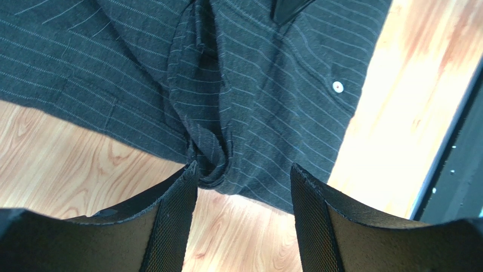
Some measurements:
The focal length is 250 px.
<question>When listing objects in order starting from the image's right edge, does the white button at pixel (337, 86) come before or after the gripper?</question>
<answer>Before</answer>
<question>To extend this photo's scene beyond the gripper, continuing away from the white button at pixel (337, 86), should I add canvas on the left or right edge?</question>
<answer>Left</answer>
